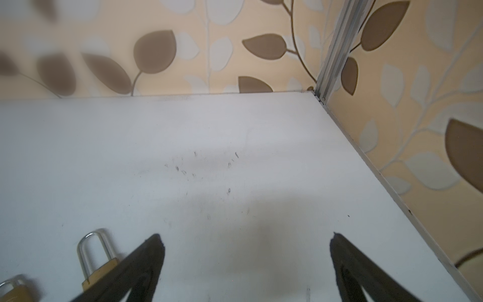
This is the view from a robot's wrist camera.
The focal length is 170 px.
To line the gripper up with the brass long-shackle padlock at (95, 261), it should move 0.162 meters to the left and 0.096 meters down.
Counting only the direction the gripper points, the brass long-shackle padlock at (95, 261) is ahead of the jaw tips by 0.050 meters.
